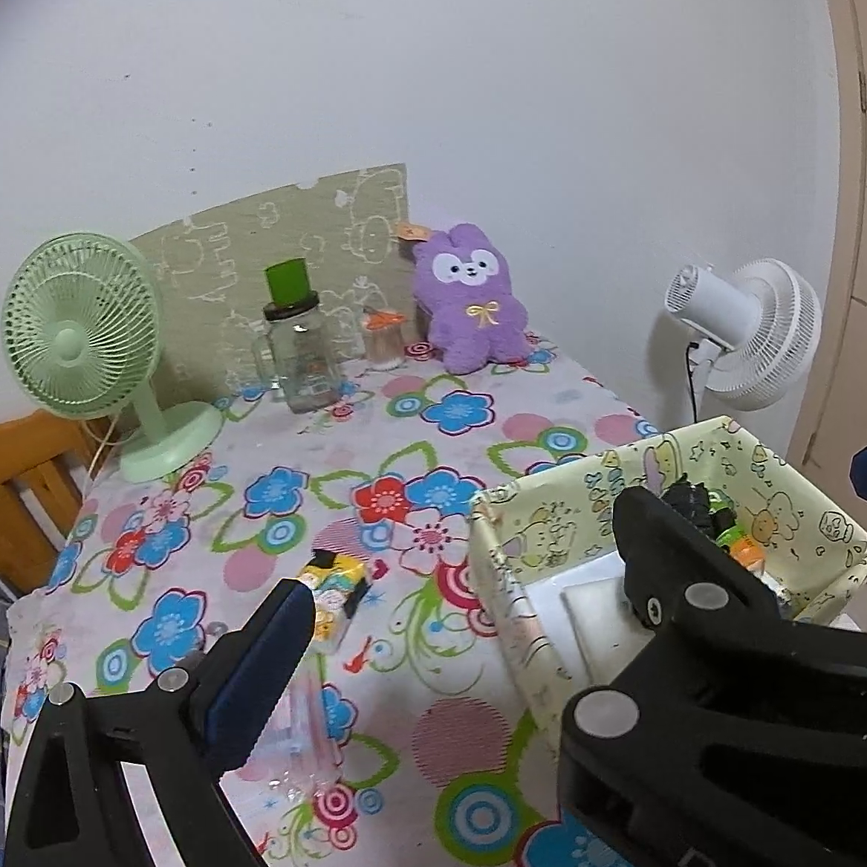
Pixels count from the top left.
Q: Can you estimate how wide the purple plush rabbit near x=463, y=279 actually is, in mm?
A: 114
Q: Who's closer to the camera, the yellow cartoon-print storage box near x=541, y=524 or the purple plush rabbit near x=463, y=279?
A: yellow cartoon-print storage box
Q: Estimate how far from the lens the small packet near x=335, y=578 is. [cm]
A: 29.7
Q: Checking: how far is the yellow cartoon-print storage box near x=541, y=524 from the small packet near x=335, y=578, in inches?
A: 5.8
